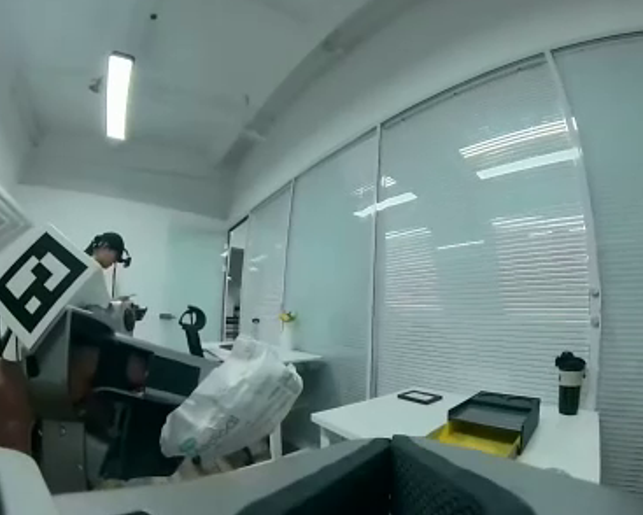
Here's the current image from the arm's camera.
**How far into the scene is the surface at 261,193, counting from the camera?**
319.0 centimetres

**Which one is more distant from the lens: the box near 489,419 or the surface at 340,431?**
the surface at 340,431

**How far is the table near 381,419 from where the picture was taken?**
69.5 centimetres

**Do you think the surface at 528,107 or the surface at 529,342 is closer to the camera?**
the surface at 529,342

